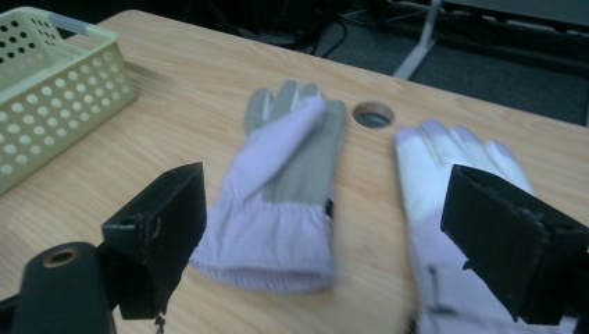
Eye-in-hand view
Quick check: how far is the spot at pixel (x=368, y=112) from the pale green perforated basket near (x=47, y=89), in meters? 0.349 meters
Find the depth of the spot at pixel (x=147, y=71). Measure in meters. 0.448 meters
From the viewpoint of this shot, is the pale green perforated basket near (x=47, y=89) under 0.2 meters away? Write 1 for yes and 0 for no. 0
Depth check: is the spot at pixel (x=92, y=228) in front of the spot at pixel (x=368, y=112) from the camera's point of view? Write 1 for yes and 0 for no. 1
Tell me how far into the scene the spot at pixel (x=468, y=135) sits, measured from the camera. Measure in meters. 0.295 meters
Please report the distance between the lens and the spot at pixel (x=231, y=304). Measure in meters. 0.231 meters
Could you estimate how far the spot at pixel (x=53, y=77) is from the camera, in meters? 0.306 meters
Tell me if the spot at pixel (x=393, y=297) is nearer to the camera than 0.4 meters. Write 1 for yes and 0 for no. 1
